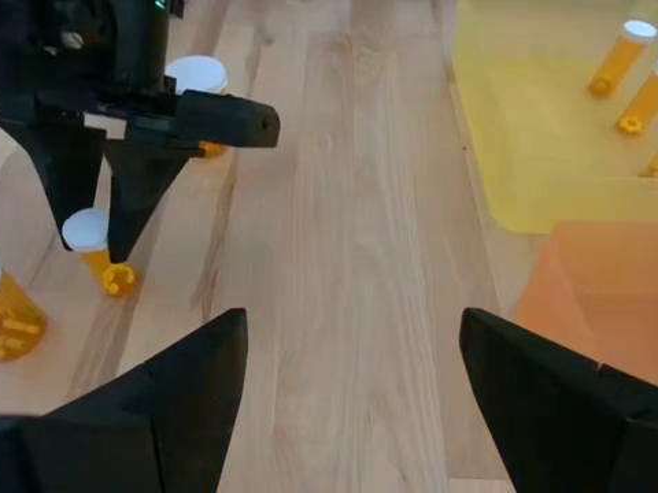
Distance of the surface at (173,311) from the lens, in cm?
27.7

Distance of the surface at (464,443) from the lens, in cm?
24.3

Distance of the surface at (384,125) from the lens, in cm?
39.5

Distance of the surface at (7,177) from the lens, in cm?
33.3

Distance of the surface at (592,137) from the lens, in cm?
40.1

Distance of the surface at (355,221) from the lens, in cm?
32.9

